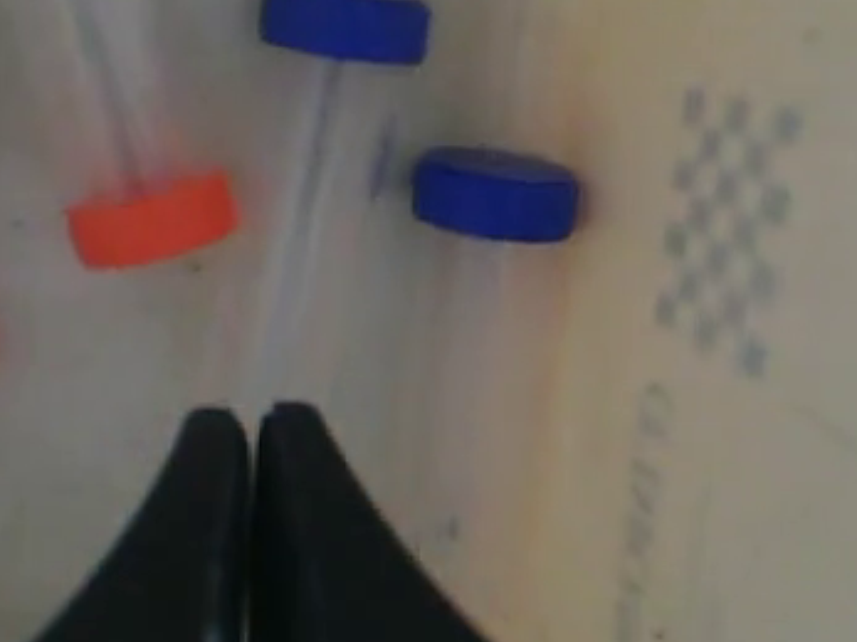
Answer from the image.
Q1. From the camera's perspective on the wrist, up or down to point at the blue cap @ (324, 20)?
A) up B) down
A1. A)

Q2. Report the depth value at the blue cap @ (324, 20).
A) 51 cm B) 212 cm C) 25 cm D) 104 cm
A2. C)

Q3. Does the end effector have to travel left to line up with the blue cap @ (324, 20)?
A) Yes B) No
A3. B)

